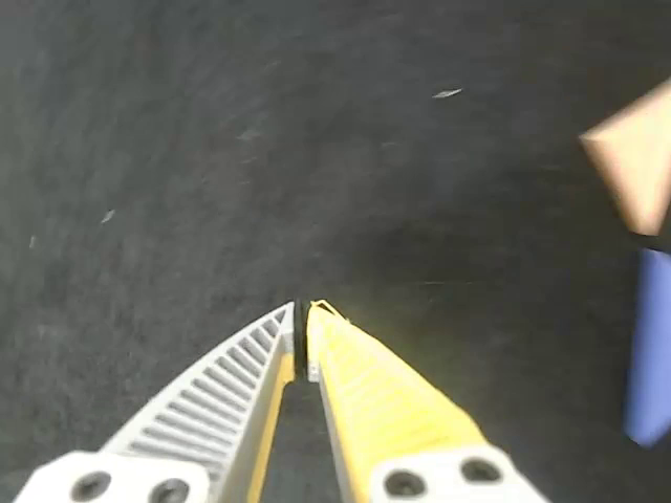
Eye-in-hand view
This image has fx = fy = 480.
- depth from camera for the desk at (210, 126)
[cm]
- The desk at (210, 126) appears at a camera distance of 15.0 cm.
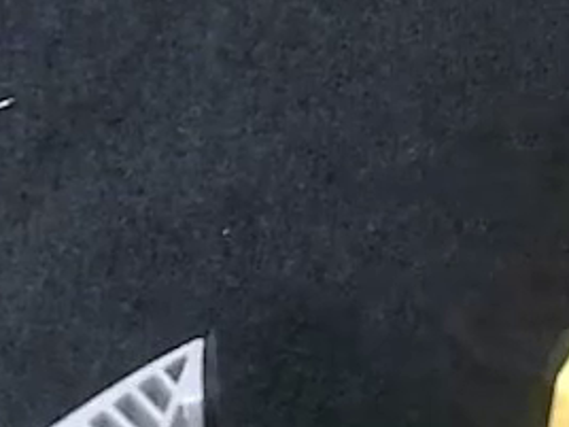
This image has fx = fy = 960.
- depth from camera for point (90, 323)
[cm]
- Point (90, 323) appears at a camera distance of 14.5 cm.
